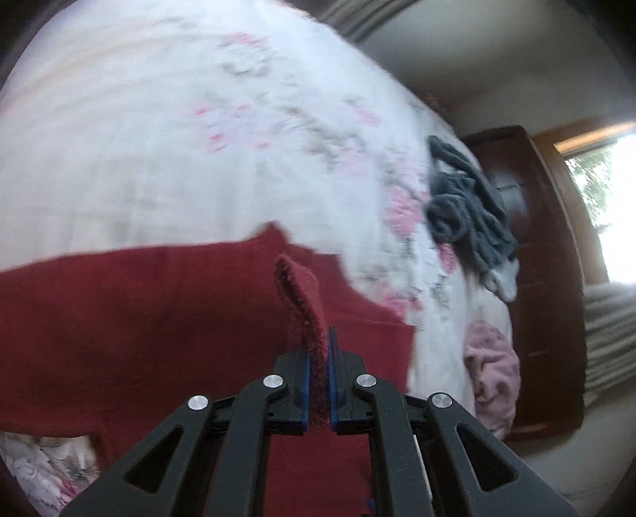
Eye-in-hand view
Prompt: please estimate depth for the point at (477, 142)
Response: 112.9 centimetres

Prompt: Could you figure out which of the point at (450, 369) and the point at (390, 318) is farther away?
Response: the point at (450, 369)

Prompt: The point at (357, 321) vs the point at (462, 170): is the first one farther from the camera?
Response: no

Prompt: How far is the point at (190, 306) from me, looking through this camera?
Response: 21.7 centimetres

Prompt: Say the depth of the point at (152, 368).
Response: 17.4 centimetres

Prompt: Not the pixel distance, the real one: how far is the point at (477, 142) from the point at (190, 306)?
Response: 167.2 centimetres

